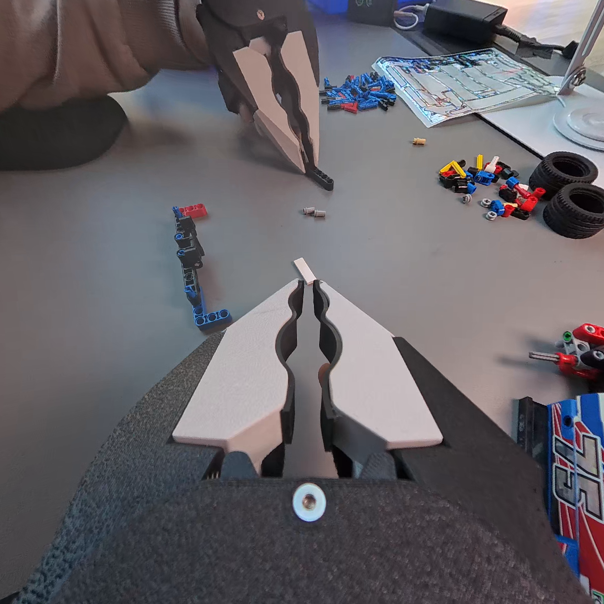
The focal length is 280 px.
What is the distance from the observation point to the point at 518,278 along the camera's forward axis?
0.671 ft

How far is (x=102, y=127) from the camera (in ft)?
1.01

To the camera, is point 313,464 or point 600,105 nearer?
point 313,464

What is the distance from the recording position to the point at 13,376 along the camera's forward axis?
18.1cm

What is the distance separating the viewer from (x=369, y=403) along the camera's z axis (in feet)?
0.23

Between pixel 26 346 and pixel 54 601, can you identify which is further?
pixel 26 346

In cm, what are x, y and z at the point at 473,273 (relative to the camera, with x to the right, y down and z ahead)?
(13.2, -2.2, 20.9)

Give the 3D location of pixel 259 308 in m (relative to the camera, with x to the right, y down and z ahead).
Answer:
(-0.016, 0.003, 0.110)

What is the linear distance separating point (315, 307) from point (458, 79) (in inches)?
16.69

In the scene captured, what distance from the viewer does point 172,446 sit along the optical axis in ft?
0.20

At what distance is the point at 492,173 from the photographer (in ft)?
0.83

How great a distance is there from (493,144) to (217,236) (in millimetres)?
302

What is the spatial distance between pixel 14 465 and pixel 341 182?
0.30 metres

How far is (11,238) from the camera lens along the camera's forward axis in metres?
0.24

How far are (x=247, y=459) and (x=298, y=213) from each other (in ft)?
0.73

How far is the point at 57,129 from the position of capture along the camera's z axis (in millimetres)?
294

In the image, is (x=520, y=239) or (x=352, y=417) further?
(x=520, y=239)

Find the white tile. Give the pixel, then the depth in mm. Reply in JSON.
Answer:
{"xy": [304, 270], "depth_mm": 212}
